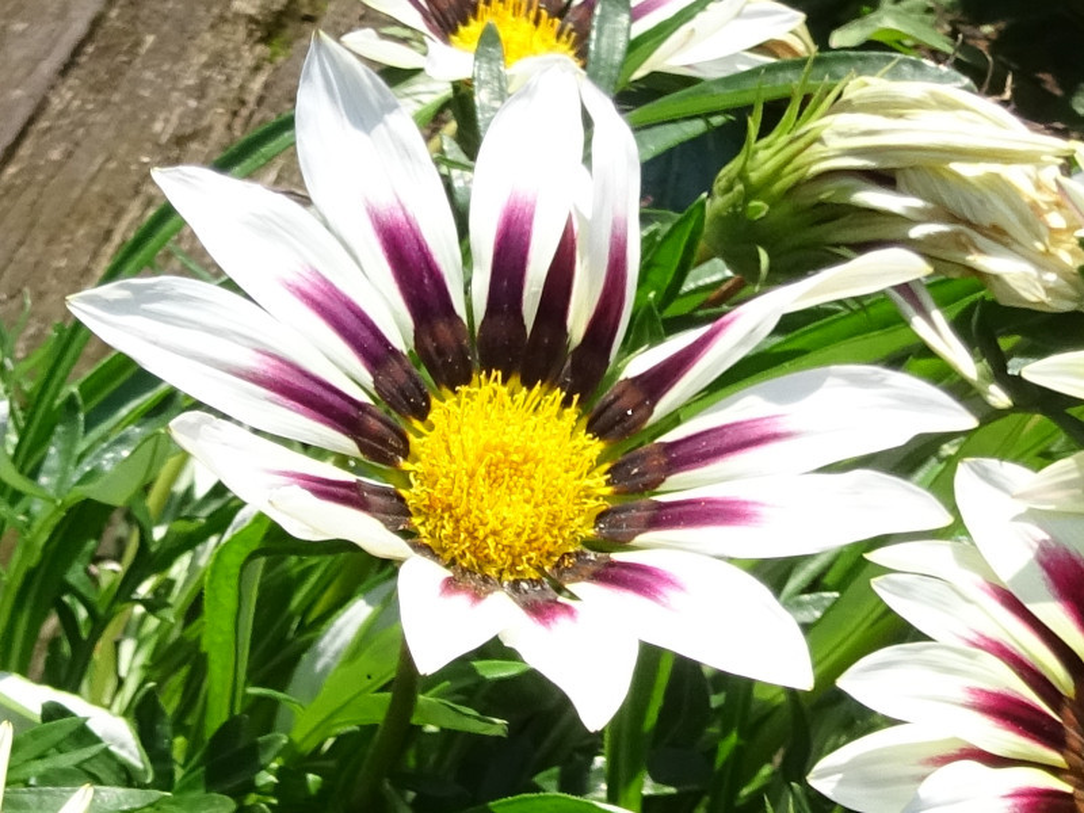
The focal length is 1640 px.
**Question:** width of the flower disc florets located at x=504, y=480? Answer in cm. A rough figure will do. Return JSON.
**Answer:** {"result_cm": 2}

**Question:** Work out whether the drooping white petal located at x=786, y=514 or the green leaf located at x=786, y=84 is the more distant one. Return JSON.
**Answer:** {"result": "green leaf"}

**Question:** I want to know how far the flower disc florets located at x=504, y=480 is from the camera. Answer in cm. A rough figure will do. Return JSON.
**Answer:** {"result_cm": 16}

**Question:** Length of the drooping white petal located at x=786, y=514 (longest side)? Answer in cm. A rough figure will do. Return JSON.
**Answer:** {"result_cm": 3}

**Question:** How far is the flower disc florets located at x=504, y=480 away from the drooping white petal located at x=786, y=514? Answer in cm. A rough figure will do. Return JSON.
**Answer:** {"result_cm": 3}

